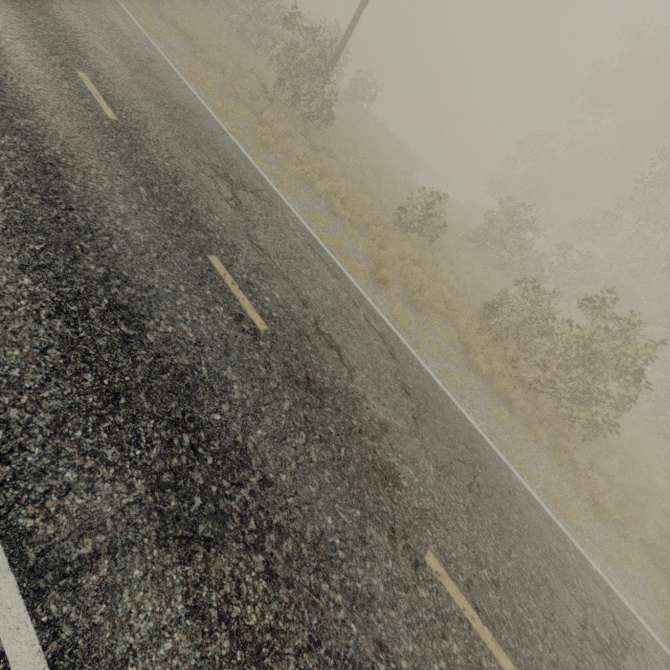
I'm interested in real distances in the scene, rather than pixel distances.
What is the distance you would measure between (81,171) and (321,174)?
9.41 meters

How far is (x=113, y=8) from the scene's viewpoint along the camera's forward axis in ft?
37.2

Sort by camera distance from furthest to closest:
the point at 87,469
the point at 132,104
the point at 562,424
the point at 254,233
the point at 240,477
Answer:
the point at 562,424 → the point at 132,104 → the point at 254,233 → the point at 240,477 → the point at 87,469

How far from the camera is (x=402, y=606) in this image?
400 cm

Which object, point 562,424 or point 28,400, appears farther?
point 562,424

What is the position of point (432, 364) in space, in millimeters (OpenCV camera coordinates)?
(2481, 756, 8492)

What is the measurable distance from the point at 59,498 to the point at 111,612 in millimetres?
1069

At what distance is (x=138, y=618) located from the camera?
282 centimetres

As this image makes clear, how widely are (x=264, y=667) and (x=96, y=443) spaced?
2.64 meters

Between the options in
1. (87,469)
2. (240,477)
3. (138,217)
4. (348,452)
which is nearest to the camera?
(87,469)

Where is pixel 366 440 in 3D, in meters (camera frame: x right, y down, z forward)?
(0.51, 1.67, 5.33)

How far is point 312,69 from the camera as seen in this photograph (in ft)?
48.2

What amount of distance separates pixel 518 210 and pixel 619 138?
16.2m

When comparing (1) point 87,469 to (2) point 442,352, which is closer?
(1) point 87,469

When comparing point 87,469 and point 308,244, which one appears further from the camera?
point 308,244

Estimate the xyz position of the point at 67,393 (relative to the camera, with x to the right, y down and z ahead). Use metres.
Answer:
(-2.83, 0.62, 3.55)

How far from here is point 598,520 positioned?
8.20 m

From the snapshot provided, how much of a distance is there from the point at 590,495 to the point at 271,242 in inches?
408

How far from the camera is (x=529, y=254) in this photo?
731 inches

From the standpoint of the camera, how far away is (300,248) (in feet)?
26.6

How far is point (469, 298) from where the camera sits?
13.0 meters

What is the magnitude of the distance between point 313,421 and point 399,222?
10909mm

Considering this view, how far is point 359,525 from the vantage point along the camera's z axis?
4355 mm
